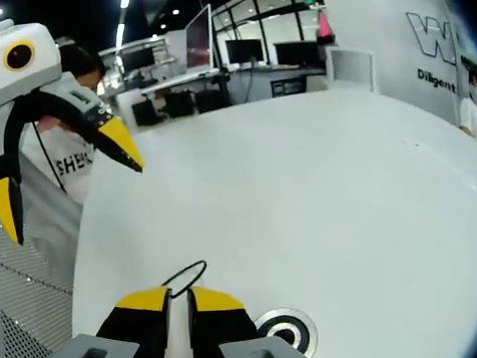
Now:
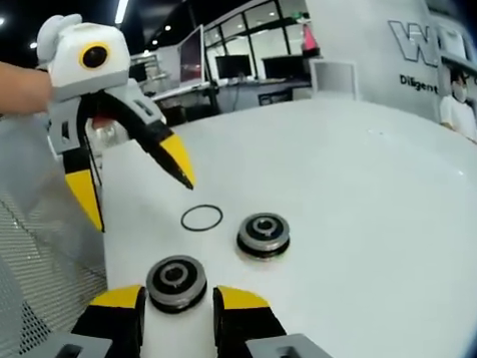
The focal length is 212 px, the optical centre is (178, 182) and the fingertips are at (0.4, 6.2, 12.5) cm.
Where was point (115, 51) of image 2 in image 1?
[40, 47]
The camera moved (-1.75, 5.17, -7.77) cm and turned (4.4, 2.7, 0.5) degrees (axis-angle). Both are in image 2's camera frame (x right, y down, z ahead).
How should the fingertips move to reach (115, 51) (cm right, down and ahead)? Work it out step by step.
In image 1: (40, 47)
Lens distortion: too large to triangulate
Estimated depth: about 15.3 cm
Right of the camera: about -5.5 cm
Down from the camera: about -11.3 cm
From the fingertips = (right, down, depth) - fingertips = (-5.5, -11.3, 15.3) - (0.4, 6.2, 12.5) = (-5.9, -17.5, 2.8) cm
Is that point where the fingertips would close? no
